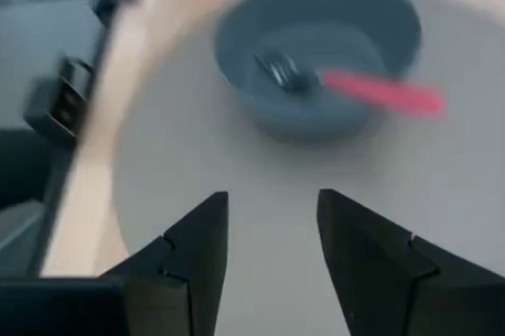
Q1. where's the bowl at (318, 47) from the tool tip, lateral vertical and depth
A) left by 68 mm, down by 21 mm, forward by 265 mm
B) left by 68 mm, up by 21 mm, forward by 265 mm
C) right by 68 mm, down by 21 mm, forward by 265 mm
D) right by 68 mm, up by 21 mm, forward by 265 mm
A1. D)

